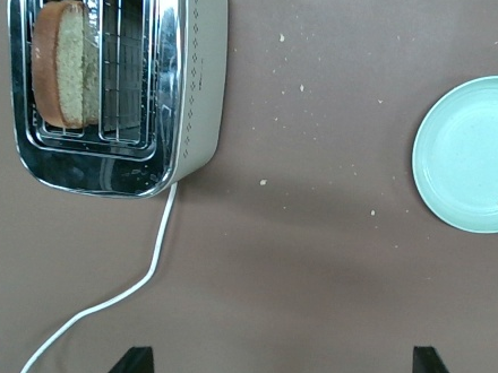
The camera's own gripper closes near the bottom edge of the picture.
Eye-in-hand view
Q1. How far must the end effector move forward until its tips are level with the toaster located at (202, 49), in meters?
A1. Approx. 0.280 m.

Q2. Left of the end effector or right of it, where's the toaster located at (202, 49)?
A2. Left, judging by the image.

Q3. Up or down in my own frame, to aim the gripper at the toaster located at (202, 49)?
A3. It's up.

